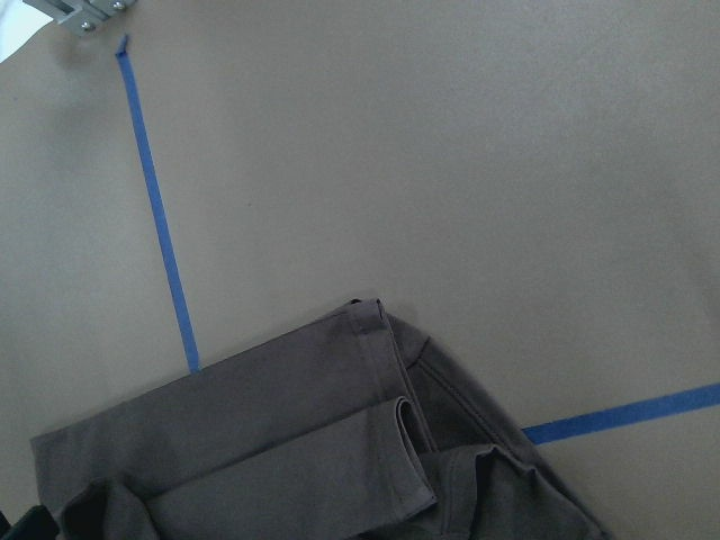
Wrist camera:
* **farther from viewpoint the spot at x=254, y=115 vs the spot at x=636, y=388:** the spot at x=254, y=115
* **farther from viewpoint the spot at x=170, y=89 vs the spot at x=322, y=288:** the spot at x=170, y=89
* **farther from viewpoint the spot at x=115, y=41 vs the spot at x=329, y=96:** the spot at x=115, y=41
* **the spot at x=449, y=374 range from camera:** 30 cm
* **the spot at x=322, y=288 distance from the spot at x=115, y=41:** 27 cm
